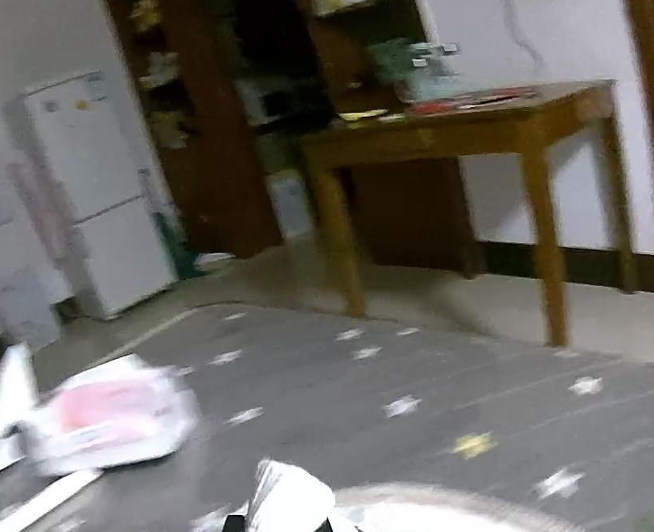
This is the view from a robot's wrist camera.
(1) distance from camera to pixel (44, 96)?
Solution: 2941 mm
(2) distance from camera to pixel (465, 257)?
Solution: 2470 mm
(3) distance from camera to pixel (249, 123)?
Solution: 3735 mm
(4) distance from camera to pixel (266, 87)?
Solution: 3971 mm
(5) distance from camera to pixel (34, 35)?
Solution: 3321 mm
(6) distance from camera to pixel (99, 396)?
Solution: 451 mm
